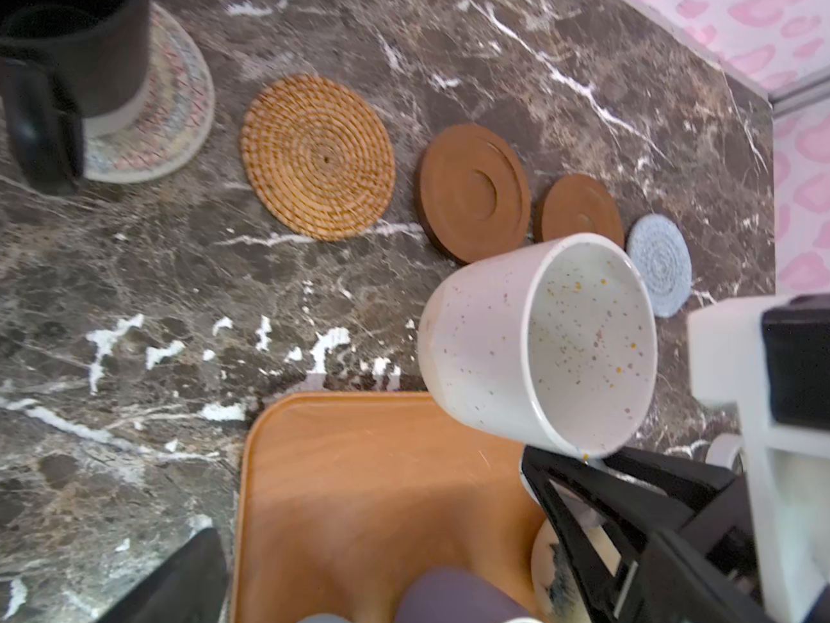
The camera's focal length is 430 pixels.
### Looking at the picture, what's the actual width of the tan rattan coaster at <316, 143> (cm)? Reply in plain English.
I'd put it at 10.4 cm.

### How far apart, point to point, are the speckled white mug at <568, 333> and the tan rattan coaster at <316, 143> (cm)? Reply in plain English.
Estimated: 20.4 cm.

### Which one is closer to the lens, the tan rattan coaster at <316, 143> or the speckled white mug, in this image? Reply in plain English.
The speckled white mug, by the look of it.

